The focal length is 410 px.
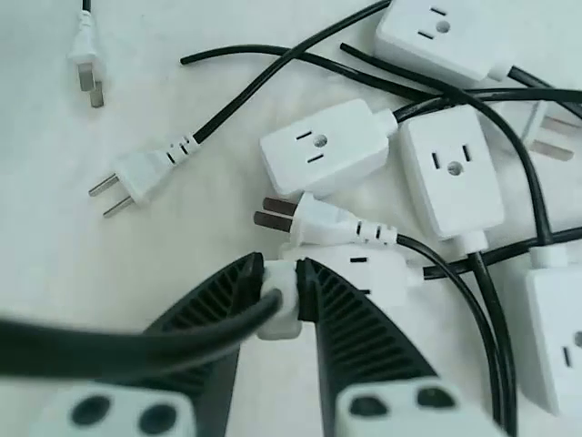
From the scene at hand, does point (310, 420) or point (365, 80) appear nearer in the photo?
point (310, 420)

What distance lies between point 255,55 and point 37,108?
0.376ft

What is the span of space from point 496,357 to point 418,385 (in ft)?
0.318

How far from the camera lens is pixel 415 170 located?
0.163m

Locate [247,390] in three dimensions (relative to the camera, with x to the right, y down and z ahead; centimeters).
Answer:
(-2.1, 7.1, 17.1)

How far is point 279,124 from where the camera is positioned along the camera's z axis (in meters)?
0.194

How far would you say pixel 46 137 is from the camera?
0.206m

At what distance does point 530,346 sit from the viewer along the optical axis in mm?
144

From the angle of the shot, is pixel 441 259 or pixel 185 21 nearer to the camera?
pixel 441 259

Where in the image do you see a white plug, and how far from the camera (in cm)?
(279, 306), 11.6 cm

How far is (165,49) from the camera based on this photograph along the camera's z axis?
210 millimetres

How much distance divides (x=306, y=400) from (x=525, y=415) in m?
0.084

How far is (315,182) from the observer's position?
16.5cm

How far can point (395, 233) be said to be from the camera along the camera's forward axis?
160mm

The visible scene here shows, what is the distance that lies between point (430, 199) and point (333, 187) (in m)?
0.039

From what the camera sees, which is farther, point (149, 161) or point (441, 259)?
point (149, 161)

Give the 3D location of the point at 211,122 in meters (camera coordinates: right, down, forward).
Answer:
(-0.041, -0.045, 0.193)

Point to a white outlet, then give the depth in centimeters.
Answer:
[367, 269], 15.8 centimeters

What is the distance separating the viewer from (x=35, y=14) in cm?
22.3
